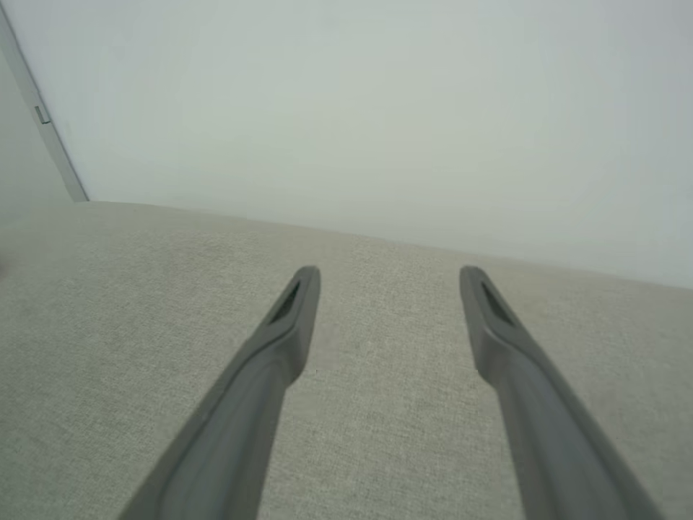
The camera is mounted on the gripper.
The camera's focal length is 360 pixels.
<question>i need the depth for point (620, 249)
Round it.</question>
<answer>Estimated at 50 centimetres.</answer>
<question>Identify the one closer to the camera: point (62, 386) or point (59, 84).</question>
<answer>Point (62, 386), it seems.</answer>
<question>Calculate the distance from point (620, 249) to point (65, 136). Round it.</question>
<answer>Just about 110 centimetres.</answer>
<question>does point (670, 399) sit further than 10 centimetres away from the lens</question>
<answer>Yes.</answer>
